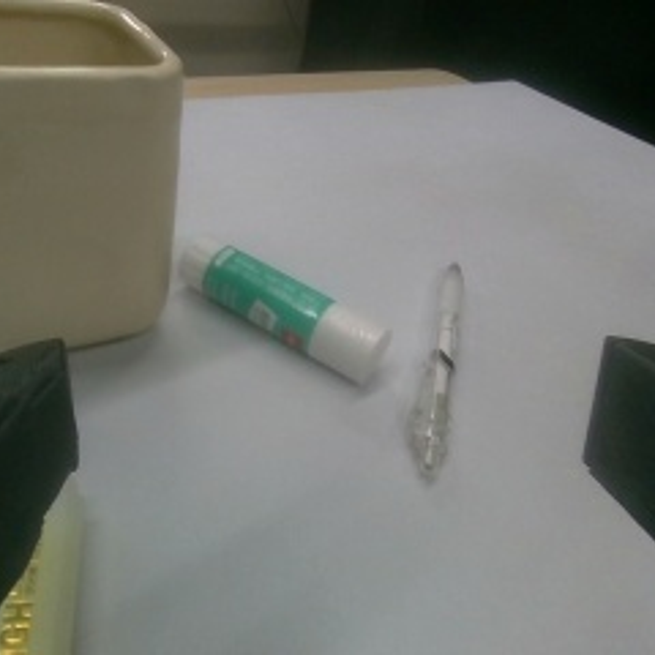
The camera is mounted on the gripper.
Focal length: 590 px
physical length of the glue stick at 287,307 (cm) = 9.7
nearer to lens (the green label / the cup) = cup
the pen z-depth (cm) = 23.5
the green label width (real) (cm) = 2.4
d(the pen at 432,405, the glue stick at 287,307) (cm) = 7.0
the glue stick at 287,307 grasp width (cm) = 2.5
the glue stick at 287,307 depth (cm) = 24.4
